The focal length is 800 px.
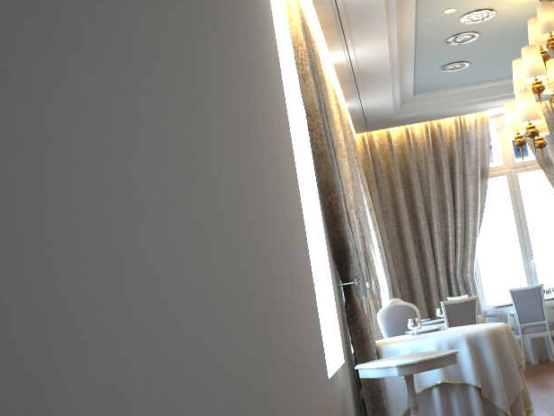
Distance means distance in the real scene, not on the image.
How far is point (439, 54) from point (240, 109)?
23.7ft

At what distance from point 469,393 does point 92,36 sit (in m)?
5.90

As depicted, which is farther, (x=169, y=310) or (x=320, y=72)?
(x=320, y=72)

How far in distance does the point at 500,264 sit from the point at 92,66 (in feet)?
61.4

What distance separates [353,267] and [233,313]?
15.0 ft

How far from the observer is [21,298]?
138 centimetres

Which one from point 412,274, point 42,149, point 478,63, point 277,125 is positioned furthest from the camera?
point 412,274

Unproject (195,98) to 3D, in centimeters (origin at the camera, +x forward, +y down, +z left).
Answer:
(291, -40, 29)

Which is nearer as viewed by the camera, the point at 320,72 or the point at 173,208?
the point at 173,208

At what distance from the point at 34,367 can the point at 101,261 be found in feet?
1.34

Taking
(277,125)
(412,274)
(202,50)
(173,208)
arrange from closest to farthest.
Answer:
(173,208) < (202,50) < (277,125) < (412,274)

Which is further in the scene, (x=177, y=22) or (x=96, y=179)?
(x=177, y=22)

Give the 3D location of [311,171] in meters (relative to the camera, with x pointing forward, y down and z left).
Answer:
(7.10, -0.33, -0.31)

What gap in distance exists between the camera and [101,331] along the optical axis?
66.8 inches

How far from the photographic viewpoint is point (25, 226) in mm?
1440

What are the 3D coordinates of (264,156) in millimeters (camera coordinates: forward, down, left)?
(4319, -277, 66)

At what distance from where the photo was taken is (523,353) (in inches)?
414

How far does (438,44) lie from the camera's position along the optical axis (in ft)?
32.9

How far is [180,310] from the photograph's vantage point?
2282 mm

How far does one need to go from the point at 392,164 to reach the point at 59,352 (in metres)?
12.1

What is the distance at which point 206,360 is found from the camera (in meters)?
2.47

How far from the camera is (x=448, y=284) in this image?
42.9ft

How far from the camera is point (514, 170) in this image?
1343 centimetres
